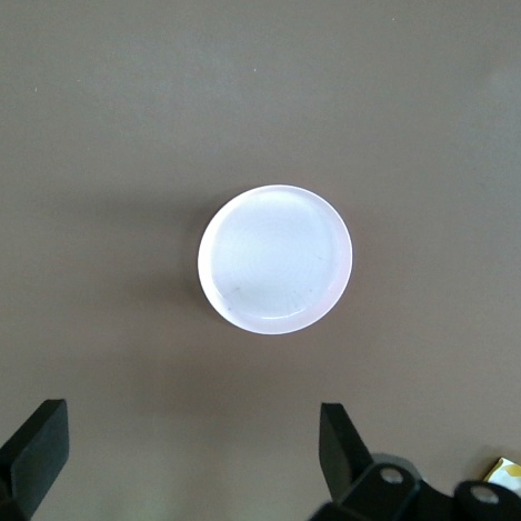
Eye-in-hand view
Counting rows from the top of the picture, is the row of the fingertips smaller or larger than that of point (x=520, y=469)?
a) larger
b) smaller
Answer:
b)
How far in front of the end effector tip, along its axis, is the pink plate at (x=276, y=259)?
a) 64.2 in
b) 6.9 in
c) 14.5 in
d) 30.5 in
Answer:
c)
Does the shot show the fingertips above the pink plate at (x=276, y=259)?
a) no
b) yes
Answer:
a)
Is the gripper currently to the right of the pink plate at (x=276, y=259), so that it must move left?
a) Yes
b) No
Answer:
b)
